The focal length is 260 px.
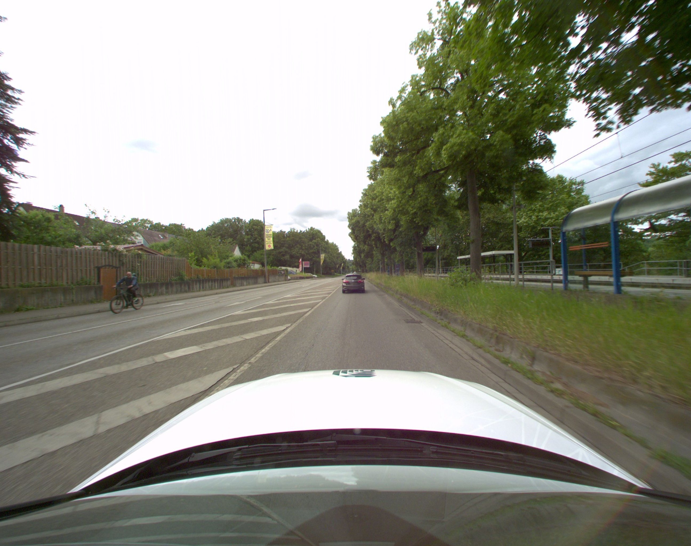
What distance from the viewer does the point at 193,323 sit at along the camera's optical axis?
8.29 meters

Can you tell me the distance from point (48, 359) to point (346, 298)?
477 inches

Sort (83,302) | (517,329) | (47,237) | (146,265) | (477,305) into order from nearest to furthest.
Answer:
(517,329) < (477,305) < (83,302) < (146,265) < (47,237)

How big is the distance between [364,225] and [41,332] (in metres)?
22.4

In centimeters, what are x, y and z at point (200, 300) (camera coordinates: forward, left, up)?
(1605, 930, -176)

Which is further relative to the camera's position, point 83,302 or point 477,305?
point 83,302

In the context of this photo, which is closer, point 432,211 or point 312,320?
point 312,320

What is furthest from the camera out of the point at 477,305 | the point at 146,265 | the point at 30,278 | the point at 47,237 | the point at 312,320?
the point at 47,237

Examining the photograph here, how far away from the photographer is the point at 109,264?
14708 millimetres

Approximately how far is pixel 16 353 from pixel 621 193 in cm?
1372

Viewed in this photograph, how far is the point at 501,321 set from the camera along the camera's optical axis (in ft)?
15.6

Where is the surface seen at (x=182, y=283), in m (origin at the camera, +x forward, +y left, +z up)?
(20.41, 13.28, -0.93)

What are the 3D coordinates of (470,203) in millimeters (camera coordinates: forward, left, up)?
(10250, -4768, 2662)

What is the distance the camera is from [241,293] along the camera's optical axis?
20925 millimetres

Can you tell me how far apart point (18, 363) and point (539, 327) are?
28.6 feet

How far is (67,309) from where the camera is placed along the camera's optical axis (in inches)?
444

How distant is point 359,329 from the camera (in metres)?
6.98

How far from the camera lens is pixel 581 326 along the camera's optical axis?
10.2ft

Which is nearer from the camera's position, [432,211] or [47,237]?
[432,211]

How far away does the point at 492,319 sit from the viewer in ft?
16.2

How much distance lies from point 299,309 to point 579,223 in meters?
9.77

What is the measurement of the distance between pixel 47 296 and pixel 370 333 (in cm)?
1480

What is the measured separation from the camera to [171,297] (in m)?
16.6
